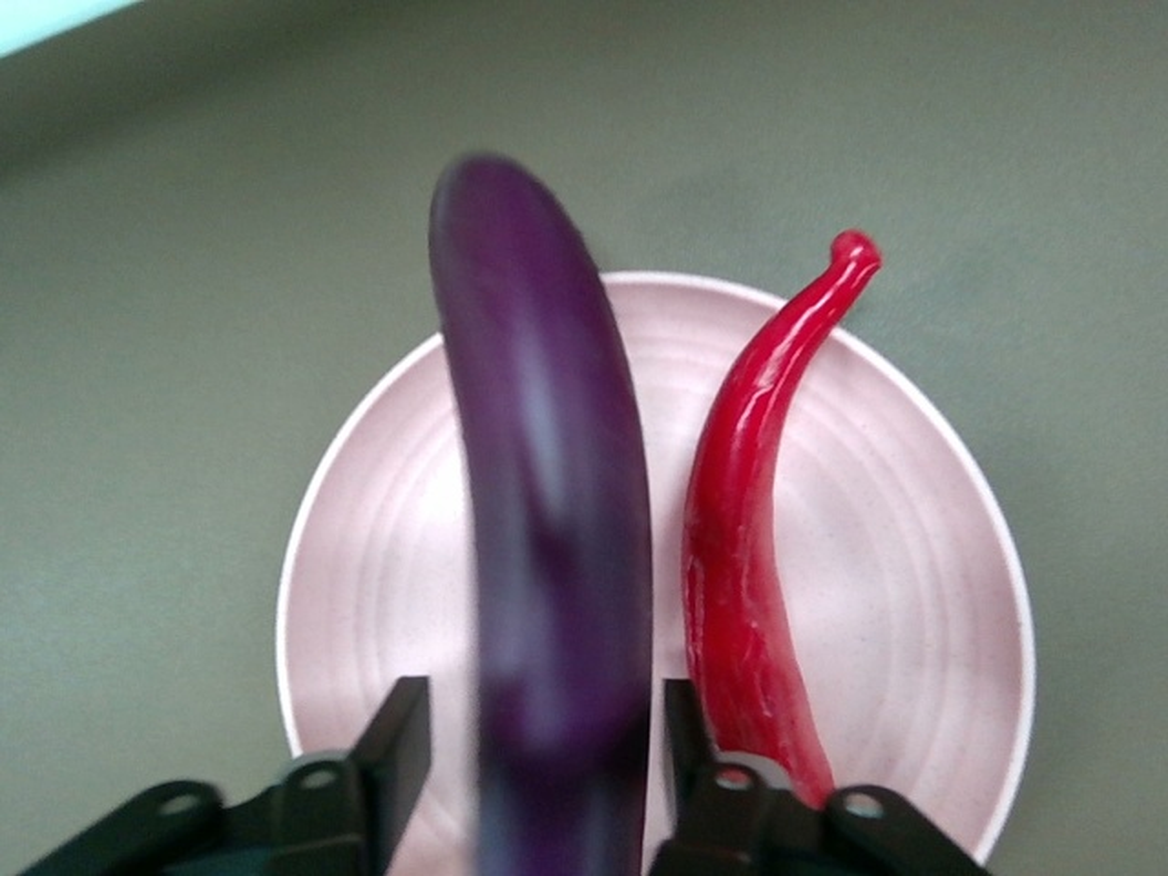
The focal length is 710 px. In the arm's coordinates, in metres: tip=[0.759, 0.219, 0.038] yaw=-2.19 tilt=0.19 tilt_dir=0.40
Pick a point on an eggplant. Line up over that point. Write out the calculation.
Eggplant: at (539, 511)
Where the gripper would land: (545, 713)
Offset right in the picture ~ 0.005 m
Offset up in the picture ~ 0.049 m
Picture right, in the arm's axes = (cos(yaw), sin(yaw)) = (cos(-2.19), sin(-2.19)) = (-0.580, -0.814)
Picture up, in the arm's axes = (-sin(yaw), cos(yaw)) = (0.814, -0.580)
Move = offset right * picture right + offset up * picture up = 0.005 * (-0.580, -0.814) + 0.049 * (0.814, -0.580) = (0.037, -0.032) m
Target = tip + move = (0.759, 0.219) + (0.037, -0.032) = (0.796, 0.187) m
Distance to move = sqrt(0.037**2 + (-0.032)**2) = 0.049 m
Lined up already (within 0.02 m)? 0.049 >= 0.02, so no
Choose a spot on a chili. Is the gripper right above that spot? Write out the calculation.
Chili: at (740, 550)
Where the gripper would land: (545, 713)
Offset right in the picture ~ 0.047 m
Offset up in the picture ~ 0.034 m
Picture right, in the arm's axes = (cos(yaw), sin(yaw)) = (cos(-2.19), sin(-2.19)) = (-0.580, -0.814)
Picture up, in the arm's axes = (-sin(yaw), cos(yaw)) = (0.814, -0.580)
Move = offset right * picture right + offset up * picture up = 0.047 * (-0.580, -0.814) + 0.034 * (0.814, -0.580) = (0.000, -0.058) m
Target = tip + move = (0.759, 0.219) + (0.000, -0.058) = (0.759, 0.161) m
Distance to move = sqrt(0.000**2 + (-0.058)**2) = 0.058 m
Lined up (within 0.02 m)? 0.058 >= 0.02, so no
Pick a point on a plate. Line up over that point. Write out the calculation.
Plate: at (385, 550)
Where the gripper would land: (545, 713)
Offset right in the picture ~ -0.055 m
Offset up in the picture ~ 0.033 m
Picture right, in the arm's axes = (cos(yaw), sin(yaw)) = (cos(-2.19), sin(-2.19)) = (-0.580, -0.814)
Picture up, in the arm's axes = (-sin(yaw), cos(yaw)) = (0.814, -0.580)
Move = offset right * picture right + offset up * picture up = -0.055 * (-0.580, -0.814) + 0.033 * (0.814, -0.580) = (0.059, 0.026) m
Target = tip + move = (0.759, 0.219) + (0.059, 0.026) = (0.818, 0.245) m
Distance to move = sqrt(0.059**2 + 0.026**2) = 0.064 m
Lined up already (within 0.02 m)? 0.064 >= 0.02, so no
